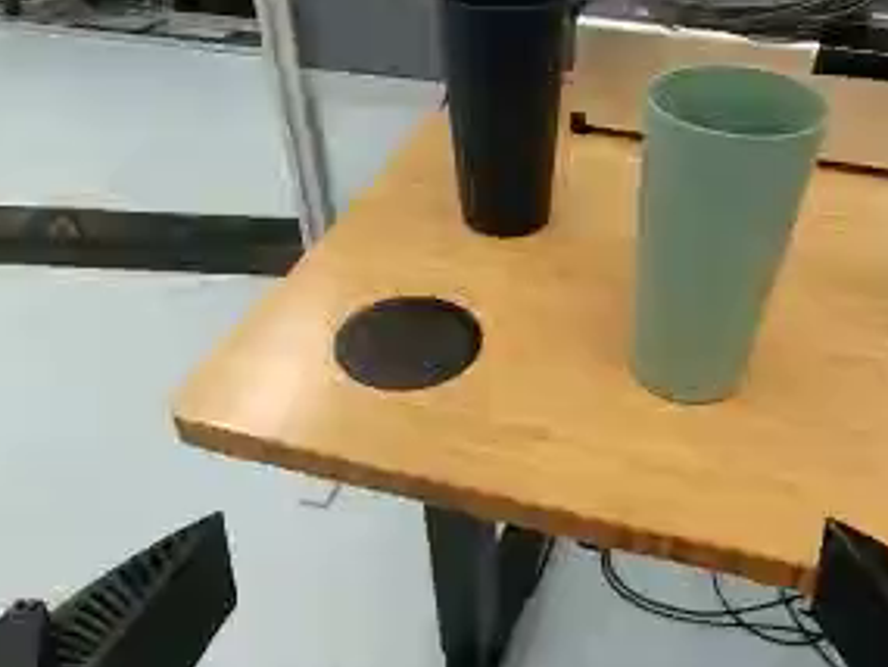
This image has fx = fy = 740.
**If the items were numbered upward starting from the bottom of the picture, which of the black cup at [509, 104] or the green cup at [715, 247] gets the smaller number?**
The green cup

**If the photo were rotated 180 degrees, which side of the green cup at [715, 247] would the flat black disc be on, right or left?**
Right

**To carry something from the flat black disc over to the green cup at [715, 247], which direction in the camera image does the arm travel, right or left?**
Right

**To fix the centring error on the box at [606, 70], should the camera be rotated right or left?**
Right

